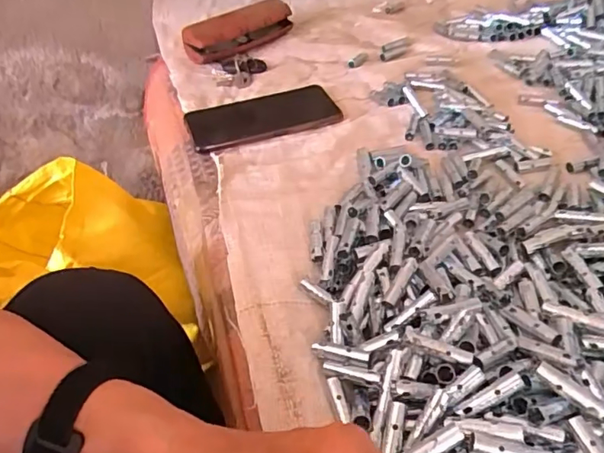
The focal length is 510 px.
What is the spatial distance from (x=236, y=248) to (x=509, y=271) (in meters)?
0.210

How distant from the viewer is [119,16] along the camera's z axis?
72.9 cm

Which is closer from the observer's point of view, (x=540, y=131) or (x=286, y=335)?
(x=286, y=335)

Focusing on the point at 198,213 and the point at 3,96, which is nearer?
the point at 198,213

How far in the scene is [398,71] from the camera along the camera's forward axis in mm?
637

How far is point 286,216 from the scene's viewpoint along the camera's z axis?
1.454 ft

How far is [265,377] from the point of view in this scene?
1.096 ft

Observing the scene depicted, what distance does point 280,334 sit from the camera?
1.147ft

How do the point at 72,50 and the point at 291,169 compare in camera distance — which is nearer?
the point at 291,169

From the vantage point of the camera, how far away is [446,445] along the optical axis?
271mm

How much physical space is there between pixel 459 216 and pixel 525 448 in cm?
21.0

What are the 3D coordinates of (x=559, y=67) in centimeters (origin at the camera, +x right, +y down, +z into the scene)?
(30.9, -19.1, 61.6)

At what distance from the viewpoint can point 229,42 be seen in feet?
2.267

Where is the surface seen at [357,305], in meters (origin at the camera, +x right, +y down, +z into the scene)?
(0.039, 0.056, 0.365)

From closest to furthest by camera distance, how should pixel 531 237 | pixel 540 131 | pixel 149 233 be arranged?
pixel 531 237
pixel 540 131
pixel 149 233

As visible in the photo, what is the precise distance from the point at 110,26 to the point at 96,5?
31 millimetres

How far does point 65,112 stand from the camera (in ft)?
2.608

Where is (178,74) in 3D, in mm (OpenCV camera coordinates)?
(-160, -198, 668)

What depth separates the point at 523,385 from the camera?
28.5 cm

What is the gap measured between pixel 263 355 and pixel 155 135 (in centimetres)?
38.2

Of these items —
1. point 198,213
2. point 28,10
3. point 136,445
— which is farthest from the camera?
point 28,10

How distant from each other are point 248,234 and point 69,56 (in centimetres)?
50.6

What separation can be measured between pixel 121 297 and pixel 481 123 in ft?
1.300
